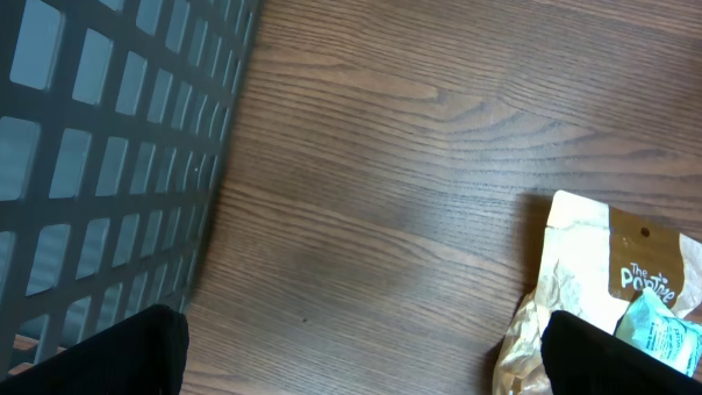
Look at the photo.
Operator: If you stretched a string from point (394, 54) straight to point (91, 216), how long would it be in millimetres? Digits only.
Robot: 246
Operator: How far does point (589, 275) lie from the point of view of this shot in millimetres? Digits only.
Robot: 254
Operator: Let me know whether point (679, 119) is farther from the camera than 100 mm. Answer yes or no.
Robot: yes
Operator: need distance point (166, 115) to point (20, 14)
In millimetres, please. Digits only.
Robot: 93
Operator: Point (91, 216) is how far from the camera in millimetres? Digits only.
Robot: 159
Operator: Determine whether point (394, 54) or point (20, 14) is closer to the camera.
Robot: point (20, 14)
